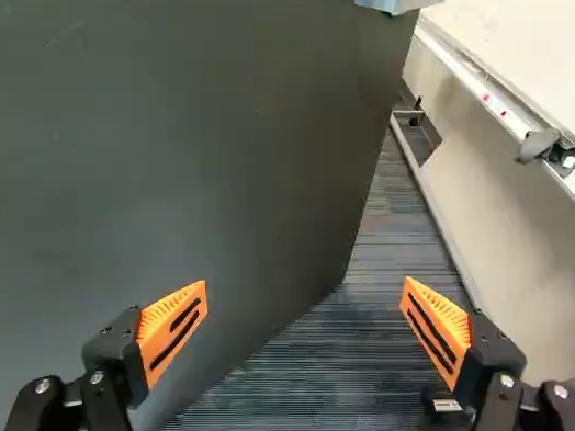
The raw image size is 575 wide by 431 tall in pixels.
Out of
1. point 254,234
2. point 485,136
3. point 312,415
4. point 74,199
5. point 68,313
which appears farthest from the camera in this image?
point 485,136

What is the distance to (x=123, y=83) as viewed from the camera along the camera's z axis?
256 mm

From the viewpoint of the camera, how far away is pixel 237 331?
2.422 feet

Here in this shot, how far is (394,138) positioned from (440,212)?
0.769 metres

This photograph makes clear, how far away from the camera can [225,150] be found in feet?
1.209

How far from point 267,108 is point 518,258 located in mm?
1020

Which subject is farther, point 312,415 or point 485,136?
point 485,136

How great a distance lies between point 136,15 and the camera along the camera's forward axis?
233mm

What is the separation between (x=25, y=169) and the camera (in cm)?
24.7

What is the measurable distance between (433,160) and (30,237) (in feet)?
5.544

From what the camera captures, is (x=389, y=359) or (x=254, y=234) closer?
(x=254, y=234)

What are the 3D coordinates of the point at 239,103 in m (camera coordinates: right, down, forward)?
(-0.060, -0.141, 0.340)

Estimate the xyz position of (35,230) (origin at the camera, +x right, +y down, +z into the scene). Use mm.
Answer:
(-262, 16, 280)

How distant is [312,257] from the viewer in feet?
2.492

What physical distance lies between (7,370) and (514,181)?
4.501 feet

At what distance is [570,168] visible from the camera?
59.7cm

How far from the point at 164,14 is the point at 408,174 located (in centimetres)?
162.1

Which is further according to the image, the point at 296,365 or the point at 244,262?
the point at 296,365

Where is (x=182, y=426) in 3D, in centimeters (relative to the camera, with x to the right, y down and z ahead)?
(-33.0, 66.4, 80.9)

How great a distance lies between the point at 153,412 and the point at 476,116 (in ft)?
5.441

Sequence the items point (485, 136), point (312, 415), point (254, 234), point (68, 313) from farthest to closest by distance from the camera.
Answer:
point (485, 136), point (312, 415), point (254, 234), point (68, 313)

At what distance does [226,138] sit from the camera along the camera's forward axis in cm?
35.7

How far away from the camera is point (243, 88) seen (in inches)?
13.03
